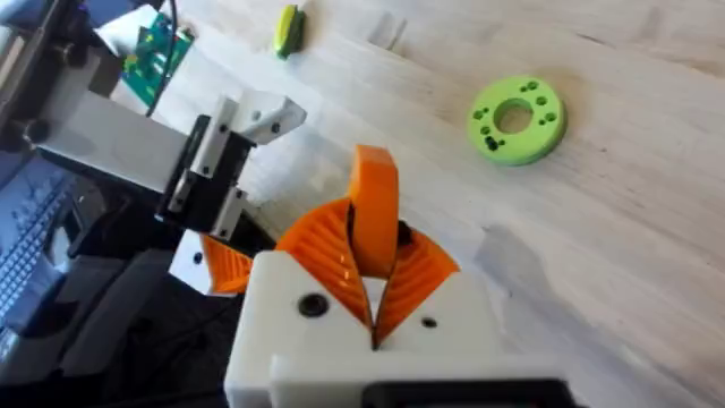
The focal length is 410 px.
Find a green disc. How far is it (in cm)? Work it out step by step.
Location: (512, 149)
Edge pixels: (483, 154), (550, 87)
Span in pixels = √((550 − 483)² + (154 − 87)²) = 95 px
Physical span ≈ 8.6 cm
Distance = focal length × physical span / span in pixels = 410 × 8.6 / 95 = 37.1 cm
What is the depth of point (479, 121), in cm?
41.7
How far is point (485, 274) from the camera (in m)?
0.396
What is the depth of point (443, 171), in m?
0.445
